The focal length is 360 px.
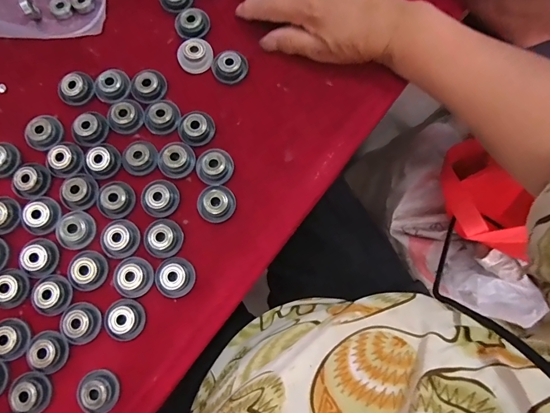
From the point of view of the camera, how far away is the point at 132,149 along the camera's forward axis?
319mm

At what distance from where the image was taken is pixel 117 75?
33.4 centimetres

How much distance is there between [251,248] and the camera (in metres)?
0.324

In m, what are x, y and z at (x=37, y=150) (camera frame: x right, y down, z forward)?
(-0.219, -0.051, 0.324)

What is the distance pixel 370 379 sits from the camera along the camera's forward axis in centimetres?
22.1

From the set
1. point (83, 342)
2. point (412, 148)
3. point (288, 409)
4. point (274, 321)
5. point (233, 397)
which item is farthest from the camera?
point (412, 148)

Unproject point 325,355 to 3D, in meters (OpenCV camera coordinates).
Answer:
(0.035, 0.103, 0.246)

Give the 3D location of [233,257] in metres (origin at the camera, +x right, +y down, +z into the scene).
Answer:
(-0.038, 0.045, 0.318)

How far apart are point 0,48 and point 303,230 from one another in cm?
36.3

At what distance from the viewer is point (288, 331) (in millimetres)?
314

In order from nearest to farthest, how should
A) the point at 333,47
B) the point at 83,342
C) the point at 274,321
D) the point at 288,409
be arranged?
1. the point at 288,409
2. the point at 83,342
3. the point at 333,47
4. the point at 274,321

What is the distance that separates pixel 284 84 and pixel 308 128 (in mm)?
49

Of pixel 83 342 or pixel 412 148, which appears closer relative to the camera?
pixel 83 342

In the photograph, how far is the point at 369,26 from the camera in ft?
1.039

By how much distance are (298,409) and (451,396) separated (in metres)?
0.089

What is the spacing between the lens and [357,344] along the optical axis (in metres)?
0.243

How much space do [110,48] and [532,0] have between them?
0.390 meters

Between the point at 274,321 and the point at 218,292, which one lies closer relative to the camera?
the point at 218,292

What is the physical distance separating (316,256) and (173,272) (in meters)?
0.180

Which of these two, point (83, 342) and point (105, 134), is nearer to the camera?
point (83, 342)

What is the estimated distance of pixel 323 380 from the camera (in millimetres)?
232

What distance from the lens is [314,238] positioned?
1.364 feet

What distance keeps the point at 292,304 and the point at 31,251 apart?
26.8 centimetres
